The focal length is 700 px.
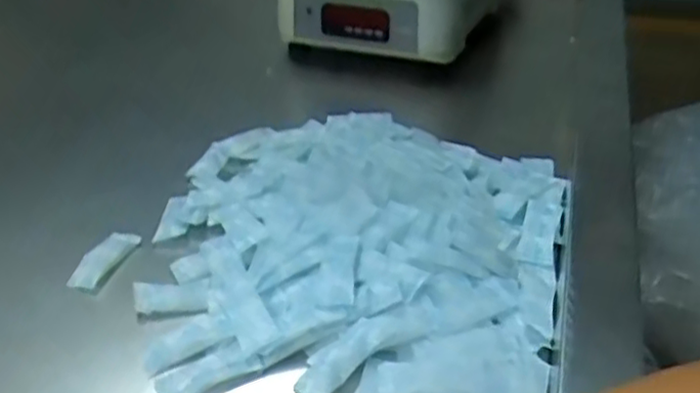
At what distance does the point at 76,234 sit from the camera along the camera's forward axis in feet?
1.967

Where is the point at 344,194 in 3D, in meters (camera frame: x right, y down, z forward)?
(-0.005, -0.001, 0.567)

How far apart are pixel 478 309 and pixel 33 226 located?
39.5 centimetres

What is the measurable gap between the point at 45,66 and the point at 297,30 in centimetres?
34.6

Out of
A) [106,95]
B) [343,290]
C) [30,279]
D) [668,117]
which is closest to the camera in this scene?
[343,290]

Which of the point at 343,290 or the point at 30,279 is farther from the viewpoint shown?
the point at 30,279

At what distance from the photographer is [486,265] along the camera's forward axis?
1.708 feet

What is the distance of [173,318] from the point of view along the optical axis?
50.4 centimetres

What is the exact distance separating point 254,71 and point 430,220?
354 millimetres

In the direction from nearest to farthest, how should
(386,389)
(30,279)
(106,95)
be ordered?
(386,389), (30,279), (106,95)

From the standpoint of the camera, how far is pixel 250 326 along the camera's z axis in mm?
484

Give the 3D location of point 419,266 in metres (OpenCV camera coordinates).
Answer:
(0.050, 0.051, 0.509)

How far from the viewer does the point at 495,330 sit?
0.472 meters

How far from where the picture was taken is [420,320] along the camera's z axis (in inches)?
18.66

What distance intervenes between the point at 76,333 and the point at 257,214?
16.5 cm

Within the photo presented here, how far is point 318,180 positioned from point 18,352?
258 mm

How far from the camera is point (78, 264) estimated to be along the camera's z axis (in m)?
0.562

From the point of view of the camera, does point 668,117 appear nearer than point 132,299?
No

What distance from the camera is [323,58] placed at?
861 mm

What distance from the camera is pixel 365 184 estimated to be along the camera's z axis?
1.875 ft

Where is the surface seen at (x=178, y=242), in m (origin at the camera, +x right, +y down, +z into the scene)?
(-0.140, 0.037, 0.569)

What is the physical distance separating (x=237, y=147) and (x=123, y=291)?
0.674ft
